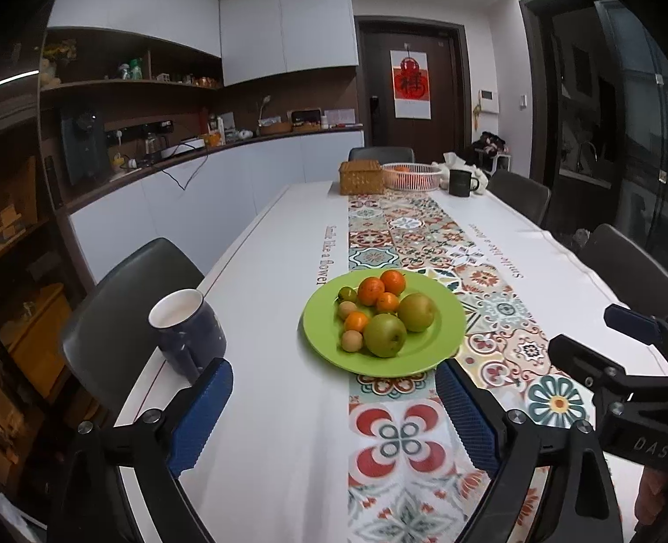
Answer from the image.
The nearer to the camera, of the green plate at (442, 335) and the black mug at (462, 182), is the green plate.
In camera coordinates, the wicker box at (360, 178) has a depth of 92.7 centimetres.
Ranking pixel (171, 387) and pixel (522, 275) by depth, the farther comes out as pixel (522, 275).
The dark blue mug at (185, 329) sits 26.6 centimetres from the camera.
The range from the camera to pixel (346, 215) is 76.3 centimetres.
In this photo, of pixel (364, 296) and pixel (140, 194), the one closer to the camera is pixel (364, 296).
